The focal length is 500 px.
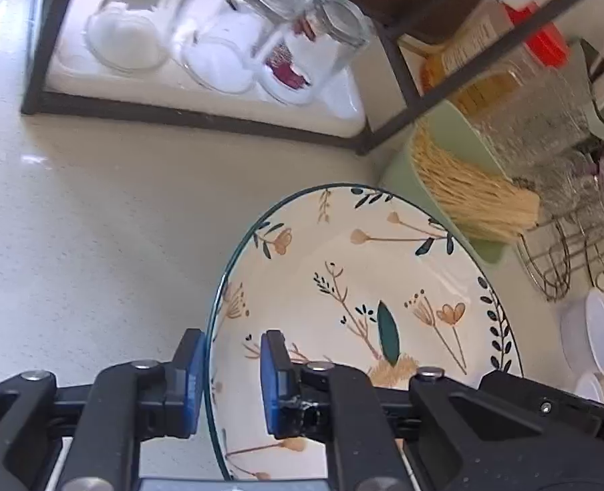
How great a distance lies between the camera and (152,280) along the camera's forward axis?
0.290 metres

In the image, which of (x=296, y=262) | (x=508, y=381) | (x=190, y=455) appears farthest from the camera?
(x=190, y=455)

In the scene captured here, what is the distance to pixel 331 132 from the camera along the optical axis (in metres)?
0.406

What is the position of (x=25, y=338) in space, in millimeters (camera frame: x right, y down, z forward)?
(-145, 51, 233)

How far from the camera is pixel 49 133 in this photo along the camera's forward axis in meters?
0.278

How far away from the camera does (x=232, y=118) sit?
0.353m

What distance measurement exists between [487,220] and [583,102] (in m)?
0.305

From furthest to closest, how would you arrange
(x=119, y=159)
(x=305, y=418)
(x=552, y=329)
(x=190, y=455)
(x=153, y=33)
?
(x=552, y=329), (x=153, y=33), (x=119, y=159), (x=190, y=455), (x=305, y=418)

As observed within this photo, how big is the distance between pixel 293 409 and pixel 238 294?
92 millimetres

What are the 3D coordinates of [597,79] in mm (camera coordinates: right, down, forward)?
(393, -207, 545)

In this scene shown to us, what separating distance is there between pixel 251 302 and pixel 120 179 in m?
0.151

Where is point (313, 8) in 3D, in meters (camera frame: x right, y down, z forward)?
(0.012, -0.176, 0.345)

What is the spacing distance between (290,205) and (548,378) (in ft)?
1.570

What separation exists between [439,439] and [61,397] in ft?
0.236

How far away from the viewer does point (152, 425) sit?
0.313 ft

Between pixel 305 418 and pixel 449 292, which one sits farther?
pixel 449 292

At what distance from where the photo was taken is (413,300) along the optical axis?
0.252 metres

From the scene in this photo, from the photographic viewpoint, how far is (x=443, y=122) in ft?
1.513

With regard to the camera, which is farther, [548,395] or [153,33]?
[153,33]

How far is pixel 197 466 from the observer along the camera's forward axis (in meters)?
0.267

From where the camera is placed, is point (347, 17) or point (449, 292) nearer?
point (449, 292)

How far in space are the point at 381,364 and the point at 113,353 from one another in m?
0.145

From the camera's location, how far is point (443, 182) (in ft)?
1.355
